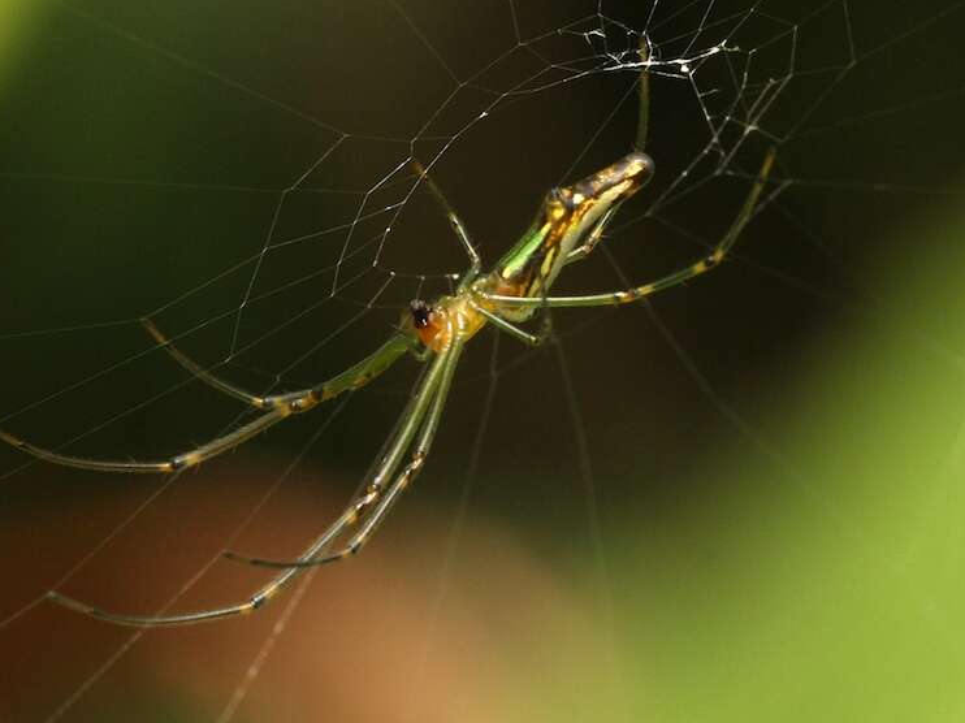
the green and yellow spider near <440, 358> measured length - 2.9 cm
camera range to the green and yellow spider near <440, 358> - 6.4 cm
